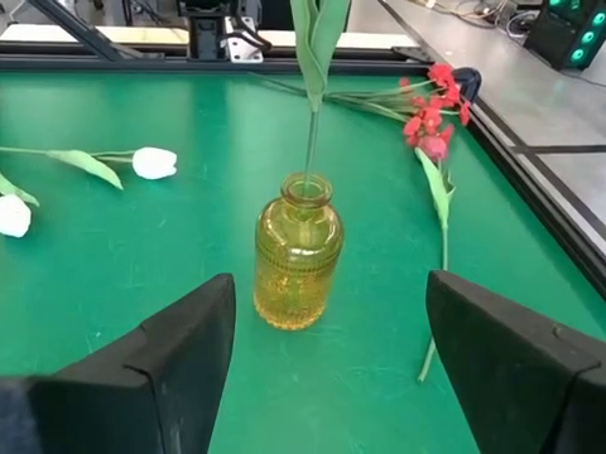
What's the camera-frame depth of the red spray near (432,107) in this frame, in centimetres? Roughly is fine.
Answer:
Close to 56 centimetres.
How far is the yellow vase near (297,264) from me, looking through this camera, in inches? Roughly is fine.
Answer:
Roughly 11 inches.
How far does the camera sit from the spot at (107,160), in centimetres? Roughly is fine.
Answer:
44 centimetres or so.
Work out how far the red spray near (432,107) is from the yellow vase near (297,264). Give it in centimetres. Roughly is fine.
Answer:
38 centimetres or so.
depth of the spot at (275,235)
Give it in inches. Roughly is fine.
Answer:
About 11 inches from the camera.
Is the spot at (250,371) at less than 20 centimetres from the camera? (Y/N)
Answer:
N
